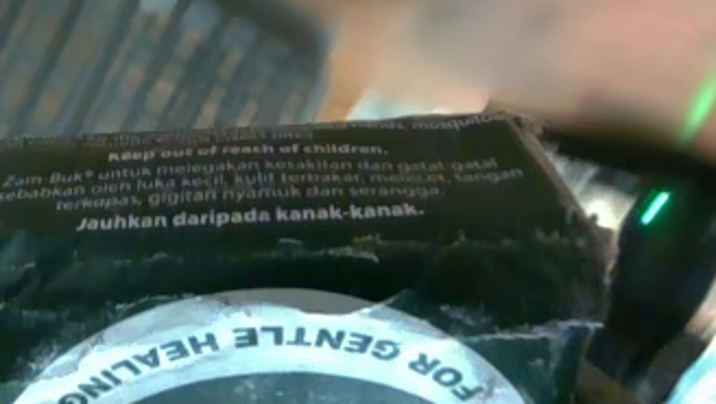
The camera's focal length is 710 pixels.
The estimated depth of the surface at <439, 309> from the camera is 70 mm.
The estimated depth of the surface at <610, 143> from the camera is 560 mm.
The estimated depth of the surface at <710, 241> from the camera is 504 mm.
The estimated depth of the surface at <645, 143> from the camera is 519 mm.
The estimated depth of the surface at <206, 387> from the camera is 70 mm.
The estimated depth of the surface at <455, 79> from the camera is 595 mm.
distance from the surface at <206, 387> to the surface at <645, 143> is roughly 499 mm
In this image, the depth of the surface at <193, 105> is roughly 527 mm.
